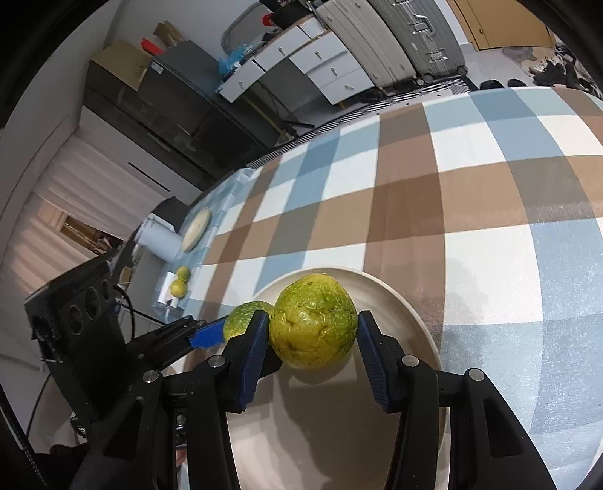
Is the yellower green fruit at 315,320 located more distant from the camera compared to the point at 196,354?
no
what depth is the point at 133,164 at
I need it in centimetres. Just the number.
222.8
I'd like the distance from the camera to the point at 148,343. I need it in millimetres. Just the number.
151
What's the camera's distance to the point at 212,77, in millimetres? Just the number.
1355
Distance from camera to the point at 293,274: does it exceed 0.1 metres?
yes
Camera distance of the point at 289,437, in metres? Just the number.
0.139
